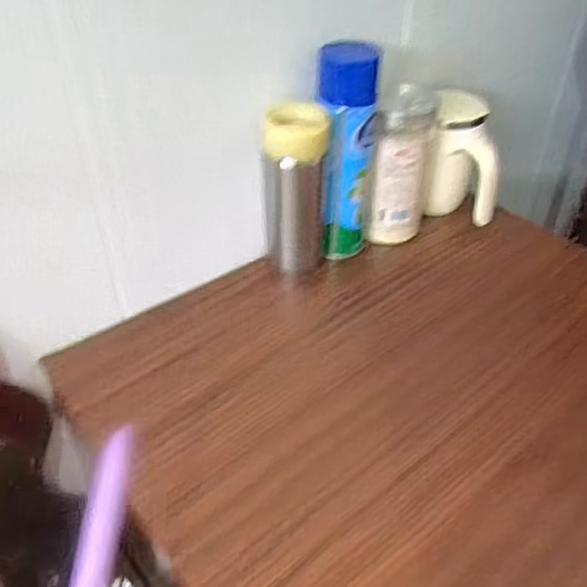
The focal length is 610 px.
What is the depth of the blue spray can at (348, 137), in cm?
66.4
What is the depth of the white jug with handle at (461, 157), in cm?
75.9
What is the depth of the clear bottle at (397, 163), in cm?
72.5
